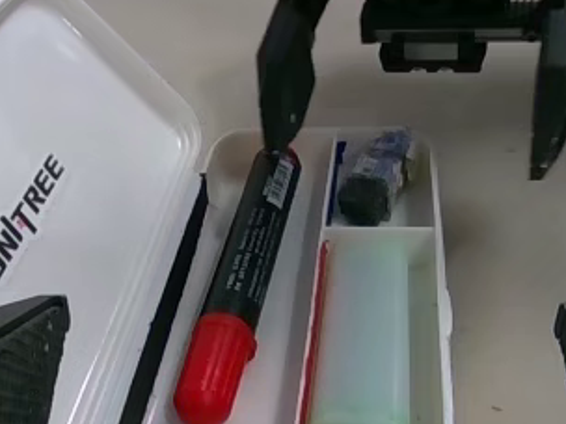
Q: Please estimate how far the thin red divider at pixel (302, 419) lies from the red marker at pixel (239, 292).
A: Approximately 4.9 centimeters.
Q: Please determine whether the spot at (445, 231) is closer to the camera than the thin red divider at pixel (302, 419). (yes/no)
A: No.
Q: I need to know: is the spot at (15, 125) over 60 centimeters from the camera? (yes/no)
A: No.
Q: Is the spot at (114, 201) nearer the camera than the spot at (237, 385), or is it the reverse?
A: The spot at (237, 385).
